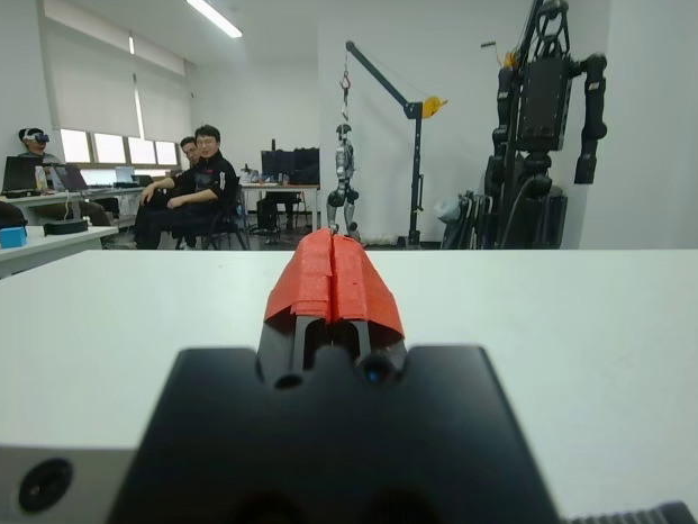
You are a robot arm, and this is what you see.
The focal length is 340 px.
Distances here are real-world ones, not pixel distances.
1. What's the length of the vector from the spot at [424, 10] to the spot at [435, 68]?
About 0.42 m.
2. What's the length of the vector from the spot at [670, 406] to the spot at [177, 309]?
About 0.45 m.
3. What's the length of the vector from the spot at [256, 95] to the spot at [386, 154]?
About 2.13 m.
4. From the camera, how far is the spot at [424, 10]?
About 2.68 m.
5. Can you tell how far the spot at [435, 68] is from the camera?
About 2.75 m.
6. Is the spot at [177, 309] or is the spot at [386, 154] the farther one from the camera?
The spot at [386, 154].
